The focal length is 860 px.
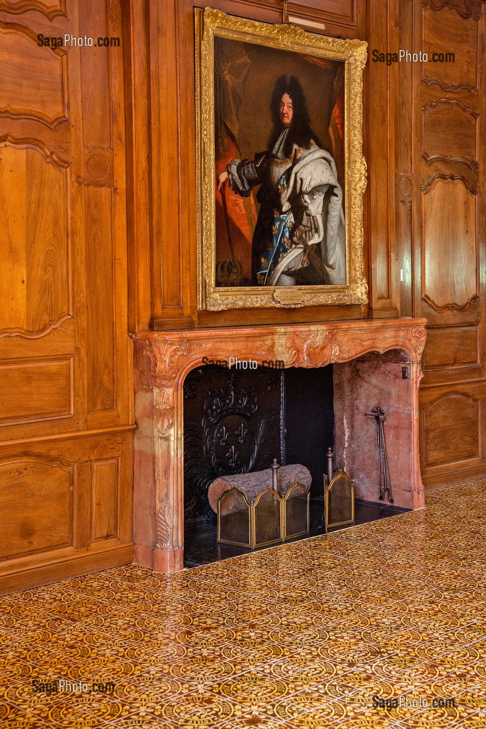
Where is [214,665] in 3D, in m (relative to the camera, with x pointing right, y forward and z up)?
(-0.12, 3.61, -1.26)

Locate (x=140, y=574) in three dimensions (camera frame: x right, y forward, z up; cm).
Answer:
(-58, 491, -120)

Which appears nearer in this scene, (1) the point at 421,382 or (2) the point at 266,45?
(2) the point at 266,45

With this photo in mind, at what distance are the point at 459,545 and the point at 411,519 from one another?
0.67 m

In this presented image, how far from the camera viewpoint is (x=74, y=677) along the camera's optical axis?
3.50 m

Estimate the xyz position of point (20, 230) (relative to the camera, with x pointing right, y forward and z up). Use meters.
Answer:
(-1.19, 4.58, 0.71)

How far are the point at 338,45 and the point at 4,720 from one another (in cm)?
468

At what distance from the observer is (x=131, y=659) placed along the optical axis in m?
3.67

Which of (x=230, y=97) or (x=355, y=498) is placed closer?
(x=230, y=97)

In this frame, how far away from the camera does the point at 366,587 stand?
15.1ft

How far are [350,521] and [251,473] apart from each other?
0.77 metres

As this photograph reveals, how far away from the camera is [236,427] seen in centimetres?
600

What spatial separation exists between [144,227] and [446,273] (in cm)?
303

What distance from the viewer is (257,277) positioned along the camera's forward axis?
5531mm

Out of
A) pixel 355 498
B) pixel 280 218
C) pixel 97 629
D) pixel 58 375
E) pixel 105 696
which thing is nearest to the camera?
pixel 105 696

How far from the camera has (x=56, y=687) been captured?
341 cm

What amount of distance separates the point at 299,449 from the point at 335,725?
340cm

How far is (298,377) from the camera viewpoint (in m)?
6.37

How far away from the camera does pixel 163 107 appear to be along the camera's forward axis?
16.4 feet

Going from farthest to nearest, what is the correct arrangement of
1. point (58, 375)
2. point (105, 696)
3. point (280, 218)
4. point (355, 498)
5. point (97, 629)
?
point (355, 498), point (280, 218), point (58, 375), point (97, 629), point (105, 696)

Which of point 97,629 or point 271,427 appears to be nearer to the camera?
point 97,629

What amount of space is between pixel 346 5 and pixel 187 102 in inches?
66.4

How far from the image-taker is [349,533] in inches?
225
